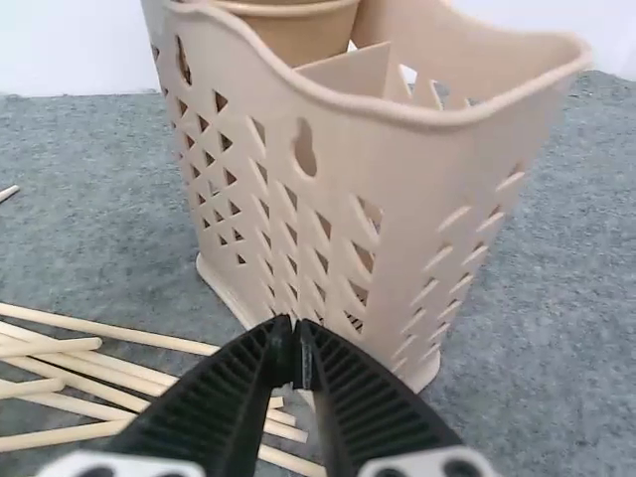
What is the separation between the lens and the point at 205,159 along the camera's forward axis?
0.184m

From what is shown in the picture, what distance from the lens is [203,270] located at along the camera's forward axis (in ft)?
0.831

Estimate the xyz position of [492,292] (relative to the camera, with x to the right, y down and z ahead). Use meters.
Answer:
(0.096, 0.031, 0.262)

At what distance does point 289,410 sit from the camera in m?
0.202

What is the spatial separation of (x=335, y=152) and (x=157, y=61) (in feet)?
0.338

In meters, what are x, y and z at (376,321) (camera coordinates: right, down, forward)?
(0.015, 0.026, 0.143)

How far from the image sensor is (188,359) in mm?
218

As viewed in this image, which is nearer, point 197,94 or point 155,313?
point 197,94

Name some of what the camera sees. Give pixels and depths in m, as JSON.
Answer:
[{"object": "basket", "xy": [397, 169], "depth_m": 0.102}, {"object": "chopsticks", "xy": [89, 369], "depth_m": 0.207}, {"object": "paper cups", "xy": [289, 25], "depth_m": 0.144}]

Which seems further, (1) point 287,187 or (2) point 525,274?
(2) point 525,274

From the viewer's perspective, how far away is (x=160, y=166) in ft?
1.078

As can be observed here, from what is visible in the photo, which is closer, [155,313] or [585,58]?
[585,58]

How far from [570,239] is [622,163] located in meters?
0.127

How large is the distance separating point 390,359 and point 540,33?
11.6 centimetres

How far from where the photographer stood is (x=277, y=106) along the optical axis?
123mm

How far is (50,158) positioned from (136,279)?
14.5cm

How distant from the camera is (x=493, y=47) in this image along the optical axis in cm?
14.1

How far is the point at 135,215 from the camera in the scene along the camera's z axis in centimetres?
28.9
